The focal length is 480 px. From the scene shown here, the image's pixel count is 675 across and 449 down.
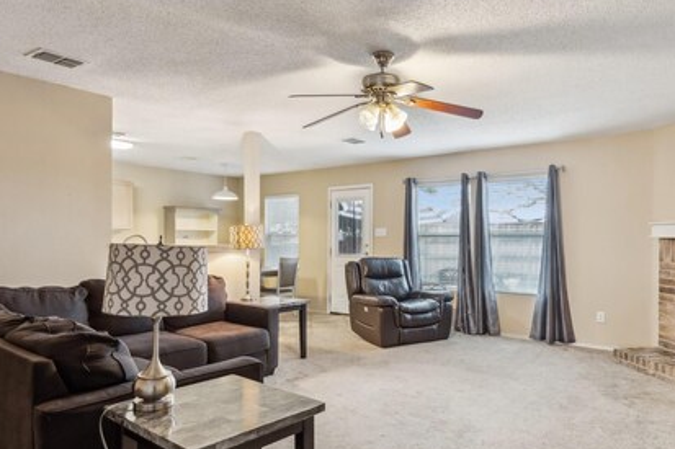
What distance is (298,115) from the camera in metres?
4.64

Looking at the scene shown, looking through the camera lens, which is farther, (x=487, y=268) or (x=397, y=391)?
(x=487, y=268)

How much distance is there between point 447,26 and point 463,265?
3968 mm

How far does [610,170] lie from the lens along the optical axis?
16.9 ft

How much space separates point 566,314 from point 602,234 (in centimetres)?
98

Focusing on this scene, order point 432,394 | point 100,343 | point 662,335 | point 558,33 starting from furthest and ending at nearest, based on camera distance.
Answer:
point 662,335, point 432,394, point 558,33, point 100,343

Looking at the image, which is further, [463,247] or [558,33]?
[463,247]

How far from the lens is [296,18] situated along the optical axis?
2.63m

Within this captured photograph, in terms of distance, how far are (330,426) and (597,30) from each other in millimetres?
2789

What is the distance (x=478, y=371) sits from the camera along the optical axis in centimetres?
426

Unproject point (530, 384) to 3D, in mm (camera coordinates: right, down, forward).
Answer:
(1589, 1319, 3843)

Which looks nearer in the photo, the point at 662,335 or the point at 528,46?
the point at 528,46

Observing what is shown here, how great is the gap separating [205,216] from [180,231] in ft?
1.73

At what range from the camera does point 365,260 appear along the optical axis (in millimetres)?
5925

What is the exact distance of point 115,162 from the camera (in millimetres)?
7486

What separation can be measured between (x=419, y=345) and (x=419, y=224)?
1990mm

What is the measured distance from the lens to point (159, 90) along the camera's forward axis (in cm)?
397

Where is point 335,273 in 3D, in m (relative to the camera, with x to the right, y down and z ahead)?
(-0.01, 0.79, 7.72)

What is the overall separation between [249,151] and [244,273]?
1.35 m

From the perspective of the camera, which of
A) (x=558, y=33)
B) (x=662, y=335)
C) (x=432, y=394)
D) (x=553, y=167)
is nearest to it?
(x=558, y=33)

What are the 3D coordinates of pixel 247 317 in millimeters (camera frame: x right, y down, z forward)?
(-765, 809, 4200)

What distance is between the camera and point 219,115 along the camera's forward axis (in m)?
4.69

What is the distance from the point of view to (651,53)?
2920 mm
